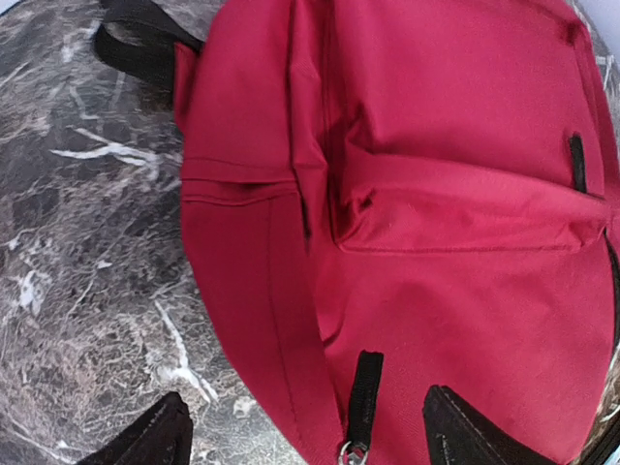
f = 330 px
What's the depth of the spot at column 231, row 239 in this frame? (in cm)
Estimated at 14.2 cm.
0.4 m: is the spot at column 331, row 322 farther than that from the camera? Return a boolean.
false
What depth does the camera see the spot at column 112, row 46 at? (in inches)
It's roughly 6.9 in from the lens.
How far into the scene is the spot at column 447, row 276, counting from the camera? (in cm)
Its depth is about 18.5 cm.
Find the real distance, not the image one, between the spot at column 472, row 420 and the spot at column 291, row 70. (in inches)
Somewhere around 7.1 in.
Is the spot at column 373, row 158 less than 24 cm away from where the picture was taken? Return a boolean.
true
